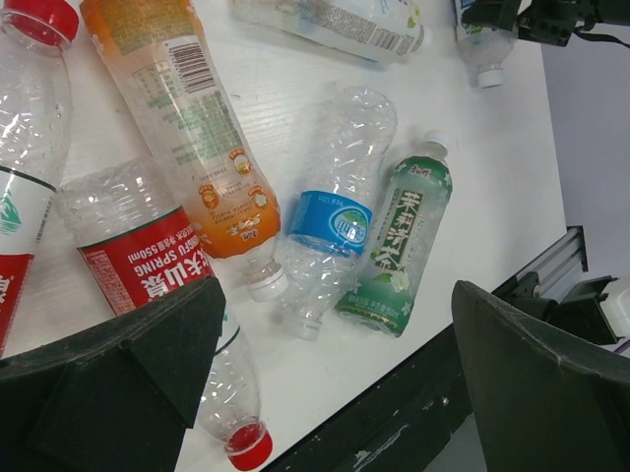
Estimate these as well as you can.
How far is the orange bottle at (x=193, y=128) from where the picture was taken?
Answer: around 272 millimeters
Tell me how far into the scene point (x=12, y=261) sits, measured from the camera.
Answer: around 219 millimeters
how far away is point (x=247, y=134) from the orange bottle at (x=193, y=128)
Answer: around 92 millimeters
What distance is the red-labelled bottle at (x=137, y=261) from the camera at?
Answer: around 252 millimeters
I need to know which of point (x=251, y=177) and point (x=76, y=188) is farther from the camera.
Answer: point (x=251, y=177)
